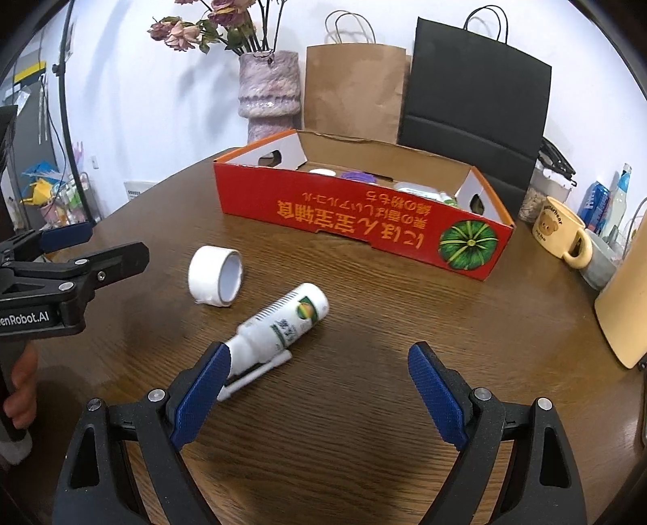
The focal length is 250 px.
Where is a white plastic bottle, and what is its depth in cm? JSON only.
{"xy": [263, 338], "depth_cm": 13.8}
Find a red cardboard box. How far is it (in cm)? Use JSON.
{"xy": [457, 239], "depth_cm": 20.4}
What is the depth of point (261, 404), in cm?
13.1
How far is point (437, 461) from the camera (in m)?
0.103
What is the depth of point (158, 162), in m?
0.717
